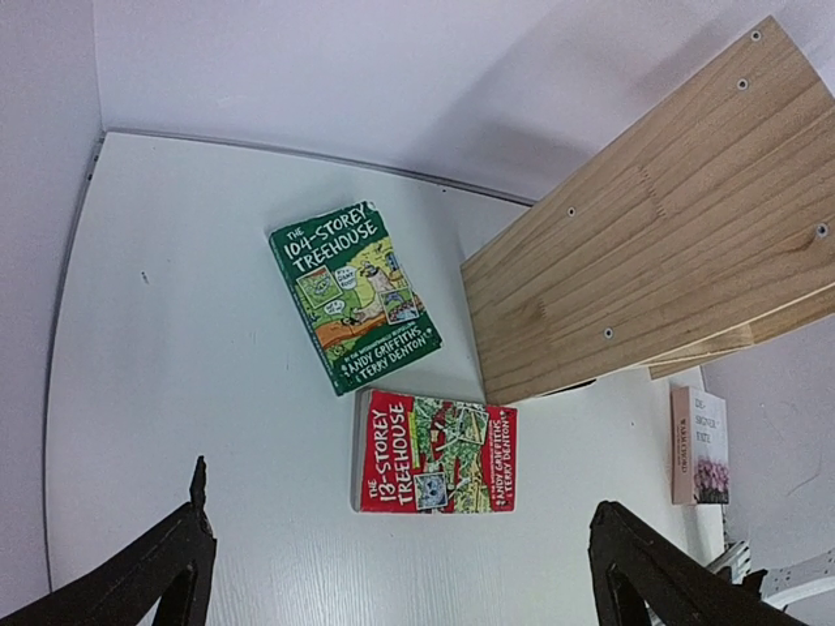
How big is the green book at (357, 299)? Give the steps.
Real span ≈ 19.5 cm
Endpoints: (319, 216), (391, 371)
Apparent span = √((391 − 319)² + (371 − 216)²) = 171 px
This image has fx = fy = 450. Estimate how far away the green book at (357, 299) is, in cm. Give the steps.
Depth = focal length × real span ÷ apparent span = 450 × 19.5 ÷ 171 = 51.3 cm
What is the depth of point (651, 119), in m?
0.33
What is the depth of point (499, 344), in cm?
53.0
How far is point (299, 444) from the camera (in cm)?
43.0
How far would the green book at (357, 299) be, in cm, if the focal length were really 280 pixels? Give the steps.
Depth = focal length × real span ÷ apparent span = 280 × 19.5 ÷ 171 = 31.9 cm
